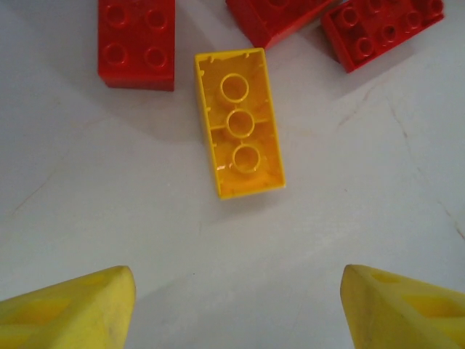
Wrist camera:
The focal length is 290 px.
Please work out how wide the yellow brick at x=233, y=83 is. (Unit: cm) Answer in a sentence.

A gripper closing on the yellow brick at x=233, y=83 needs an opening of about 3.2 centimetres.

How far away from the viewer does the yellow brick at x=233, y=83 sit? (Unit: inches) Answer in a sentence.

In camera coordinates, the yellow brick at x=233, y=83 has a depth of 5.0 inches.

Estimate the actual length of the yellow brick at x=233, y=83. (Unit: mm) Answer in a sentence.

End to end, the yellow brick at x=233, y=83 spans about 63 millimetres.

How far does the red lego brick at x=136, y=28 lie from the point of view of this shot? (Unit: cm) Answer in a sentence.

The range from the camera to the red lego brick at x=136, y=28 is 11.9 centimetres.

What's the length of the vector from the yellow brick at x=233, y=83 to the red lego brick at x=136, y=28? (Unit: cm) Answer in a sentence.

The vector from the yellow brick at x=233, y=83 to the red lego brick at x=136, y=28 has a length of 4.6 centimetres.

